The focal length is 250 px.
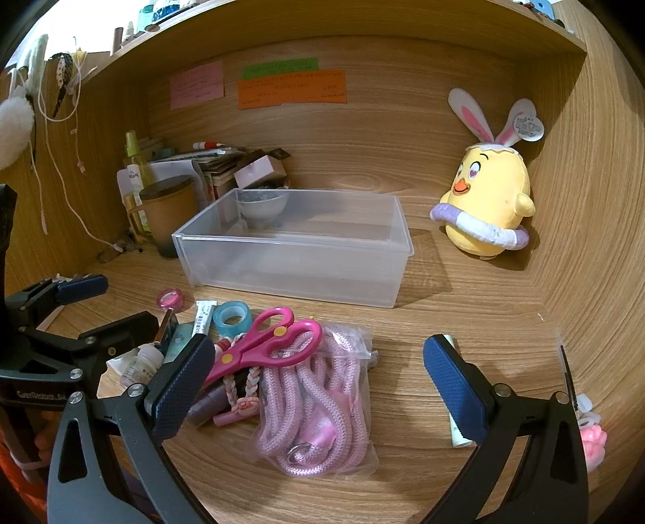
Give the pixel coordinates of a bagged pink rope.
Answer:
[314,399]

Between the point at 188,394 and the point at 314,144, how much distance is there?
0.439 metres

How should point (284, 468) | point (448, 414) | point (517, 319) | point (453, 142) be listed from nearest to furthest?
1. point (284, 468)
2. point (448, 414)
3. point (517, 319)
4. point (453, 142)

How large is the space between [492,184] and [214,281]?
38.1 centimetres

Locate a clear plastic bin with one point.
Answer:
(290,258)

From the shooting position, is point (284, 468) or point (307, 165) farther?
point (307, 165)

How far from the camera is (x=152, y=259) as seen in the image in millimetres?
353

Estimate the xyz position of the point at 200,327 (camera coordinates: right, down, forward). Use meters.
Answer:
(-0.116, 0.060, 0.221)

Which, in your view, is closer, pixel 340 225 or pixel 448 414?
pixel 448 414

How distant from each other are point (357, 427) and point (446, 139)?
44.4cm

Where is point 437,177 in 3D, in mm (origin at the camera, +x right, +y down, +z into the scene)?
(220, -166, 399)

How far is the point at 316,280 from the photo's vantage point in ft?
0.837

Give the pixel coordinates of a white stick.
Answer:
(460, 441)

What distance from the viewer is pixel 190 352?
3.36 inches

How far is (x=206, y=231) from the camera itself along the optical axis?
1.016 feet

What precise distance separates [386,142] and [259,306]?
0.344m

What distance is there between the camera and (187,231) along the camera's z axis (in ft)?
0.877

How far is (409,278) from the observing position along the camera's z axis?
30.1 centimetres

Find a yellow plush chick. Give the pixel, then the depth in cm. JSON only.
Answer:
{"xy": [487, 209], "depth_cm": 26.5}

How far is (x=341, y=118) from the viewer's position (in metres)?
0.380

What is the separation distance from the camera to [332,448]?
0.121 meters

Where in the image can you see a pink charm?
(590, 441)
